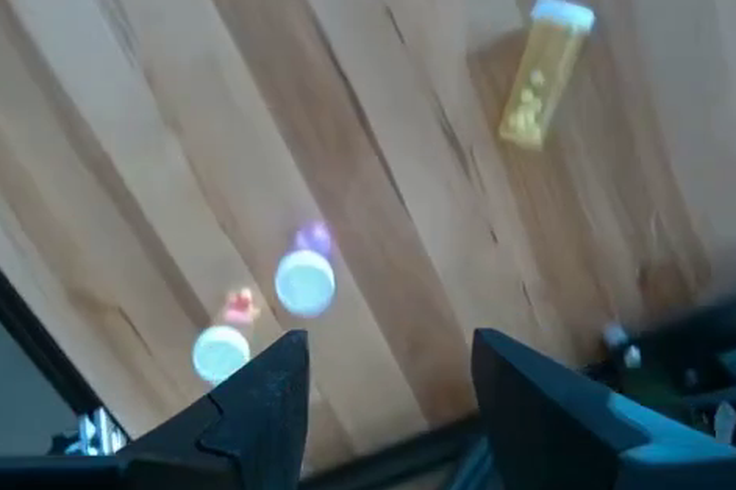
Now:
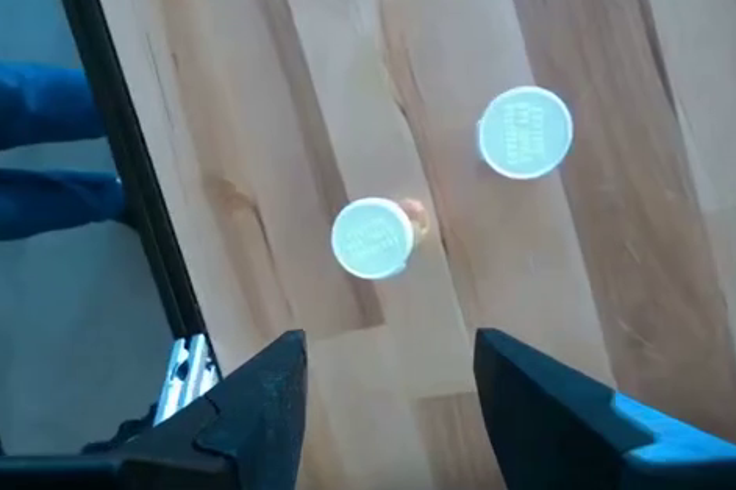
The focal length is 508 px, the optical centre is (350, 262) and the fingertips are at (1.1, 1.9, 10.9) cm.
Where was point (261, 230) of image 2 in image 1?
[130, 325]
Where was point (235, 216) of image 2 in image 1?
[105, 320]
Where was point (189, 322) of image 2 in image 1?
[88, 401]
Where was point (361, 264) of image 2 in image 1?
[217, 374]
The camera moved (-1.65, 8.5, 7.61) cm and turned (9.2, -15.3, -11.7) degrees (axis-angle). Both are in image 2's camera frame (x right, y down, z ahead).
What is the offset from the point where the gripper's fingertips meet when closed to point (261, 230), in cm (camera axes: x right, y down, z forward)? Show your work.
Match in image 1: (130, 325)
Lens distortion: small
Without the rotation = (130, 325) rotated by (-9.2, 15.3, 11.7) degrees = (258, 371)
Parallax in y = 371 - 230 = 141 px
Pixels from centre = 371 - 262 = 109 px
Depth = (focal length × move down - pixels from centre × move ahead) / parallax = (508 × 8.5 - 109 × 7.61) / 141 = (4318 - 829.49) / 141 = 3488.51 / 141 = 24.7 cm
Right of the camera = (x - centre x) × depth / focal length = (261 - 350) × 24.7 / 508 = -4.3 cm
Down from the camera = (y - centre y) × depth / focal length = (230 - 262) × 24.7 / 508 = -1.6 cm
Offset = (right, down, depth) - fingertips = (-4.3, -1.6, 24.7) - (1.1, 1.9, 10.9) = (-5.4, -3.5, 13.8) cm
Between the fingers? no
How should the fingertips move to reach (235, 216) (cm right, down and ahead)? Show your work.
Match in image 1: (105, 320)
Lens distortion: small
Without the rotation = (105, 320) rotated by (-9.2, 15.3, 11.7) degrees = (238, 361)
Parallax in y = 361 - 216 = 145 px
Pixels from centre = 361 - 262 = 99 px
Depth = (focal length × move down - pixels from centre × move ahead) / parallax = (508 × 8.5 - 99 × 7.61) / 145 = (4318 - 753.39) / 145 = 3564.61 / 145 = 24.6 cm
Right of the camera = (x - centre x) × depth / focal length = (235 - 350) × 24.6 / 508 = -5.6 cm
Down from the camera = (y - centre y) × depth / focal length = (216 - 262) × 24.6 / 508 = -2.2 cm
Offset = (right, down, depth) - fingertips = (-5.6, -2.2, 24.6) - (1.1, 1.9, 10.9) = (-6.7, -4.1, 13.7) cm
Between the fingers? no
